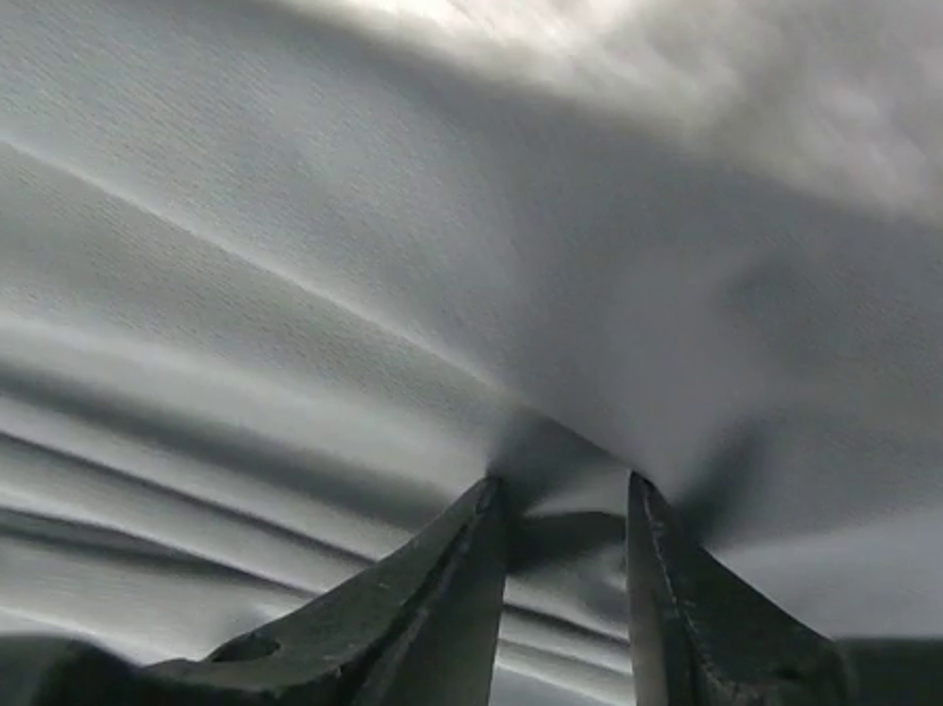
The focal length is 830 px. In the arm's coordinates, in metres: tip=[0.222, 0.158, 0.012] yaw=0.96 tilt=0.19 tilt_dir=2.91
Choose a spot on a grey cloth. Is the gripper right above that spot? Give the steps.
Grey cloth: pixel (254, 275)
Where the gripper would land: (567, 477)
Gap right in the image ≈ -0.049 m
Gap up in the image ≈ 0.042 m
Image right, in the arm's axes = (cos(yaw), sin(yaw)) = (cos(0.96), sin(0.96)) = (0.574, 0.819)
Image up, in the arm's axes = (-sin(yaw), cos(yaw)) = (-0.819, 0.574)
Move = gap right · image right + gap up · image up = -0.049 · (0.574, 0.819) + 0.042 · (-0.819, 0.574) = (-0.063, -0.016) m
Goal = tip + move = (0.222, 0.158) + (-0.063, -0.016) = (0.159, 0.142) m
Length of the move = √((-0.063)² + (-0.016)²) = 0.065 m
Lined up (within 0.02 m)? 0.065 ≥ 0.02, so no
